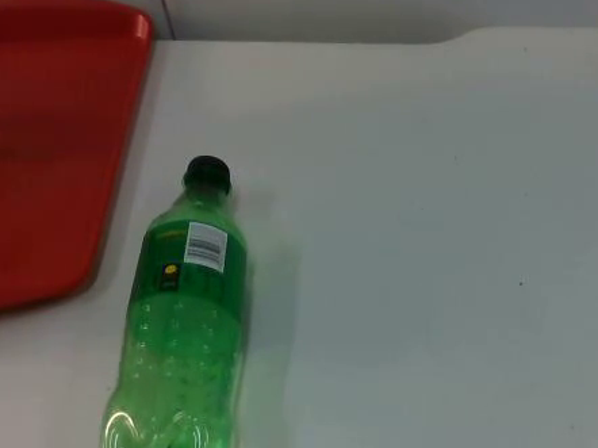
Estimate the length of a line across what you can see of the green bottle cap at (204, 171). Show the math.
True size ≈ 2.7 cm
Edge pixels: (187, 169), (228, 176)
Size in pixels = √((228 - 187)² + (176 - 169)²) = 42 px
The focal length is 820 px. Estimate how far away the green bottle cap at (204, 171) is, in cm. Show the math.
Depth = focal length · true size / size in pixels = 820 · 2.7 / 42 = 52.7 cm
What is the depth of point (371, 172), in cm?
61.1
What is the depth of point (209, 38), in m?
0.763
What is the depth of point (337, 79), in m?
0.689
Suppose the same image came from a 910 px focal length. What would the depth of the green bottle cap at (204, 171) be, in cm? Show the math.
Depth = focal length · true size / size in pixels = 910 · 2.7 / 42 = 58.5 cm
